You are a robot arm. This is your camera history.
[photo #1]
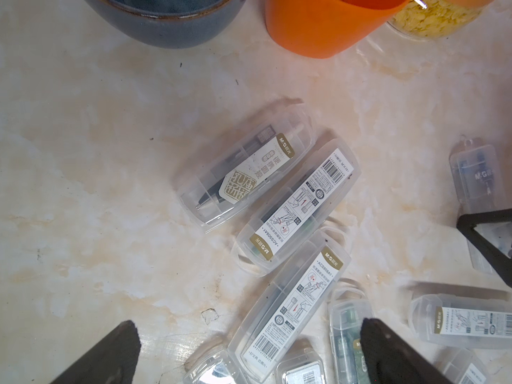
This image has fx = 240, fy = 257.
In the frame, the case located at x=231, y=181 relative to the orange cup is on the left.
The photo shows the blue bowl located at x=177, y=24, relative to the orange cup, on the left.
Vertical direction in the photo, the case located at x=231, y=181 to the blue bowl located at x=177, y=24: up.
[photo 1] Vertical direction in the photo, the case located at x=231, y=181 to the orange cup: up.
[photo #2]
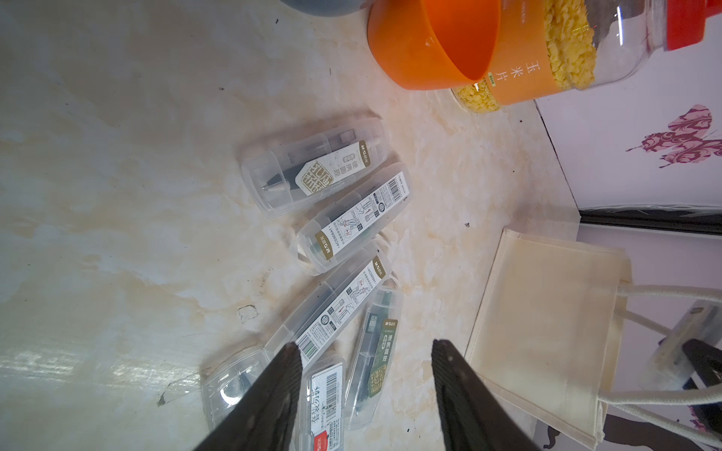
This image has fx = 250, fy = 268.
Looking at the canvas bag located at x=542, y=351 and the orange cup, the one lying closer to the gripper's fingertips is the orange cup.
